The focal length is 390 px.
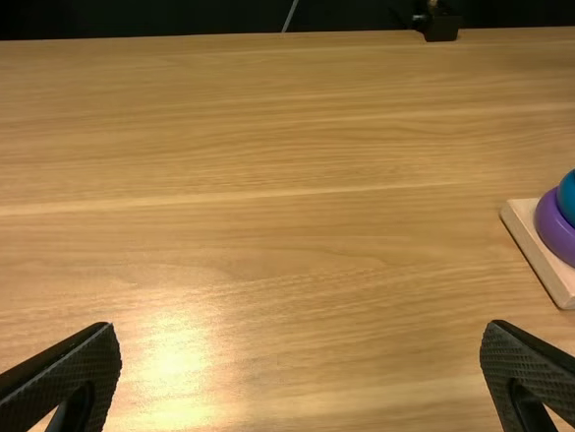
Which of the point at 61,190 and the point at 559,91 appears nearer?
the point at 61,190

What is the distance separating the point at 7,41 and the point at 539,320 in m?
0.690

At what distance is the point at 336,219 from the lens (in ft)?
0.954

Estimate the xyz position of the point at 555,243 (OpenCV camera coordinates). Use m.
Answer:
(0.169, 0.017, 0.236)

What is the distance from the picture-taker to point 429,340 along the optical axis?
221mm

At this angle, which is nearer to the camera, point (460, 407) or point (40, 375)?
point (40, 375)

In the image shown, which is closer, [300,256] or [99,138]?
[300,256]

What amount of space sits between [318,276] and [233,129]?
190mm

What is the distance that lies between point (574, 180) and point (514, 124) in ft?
0.597

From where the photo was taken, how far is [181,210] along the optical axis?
11.77 inches

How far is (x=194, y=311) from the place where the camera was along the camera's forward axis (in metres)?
0.236

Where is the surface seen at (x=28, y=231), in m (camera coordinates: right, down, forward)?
(-0.189, 0.011, 0.283)

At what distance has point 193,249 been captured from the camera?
10.69 inches

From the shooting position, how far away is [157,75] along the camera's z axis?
461 mm

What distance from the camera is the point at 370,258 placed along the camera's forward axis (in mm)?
265

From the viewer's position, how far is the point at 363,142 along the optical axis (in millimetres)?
363

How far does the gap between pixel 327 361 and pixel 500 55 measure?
19.50 inches
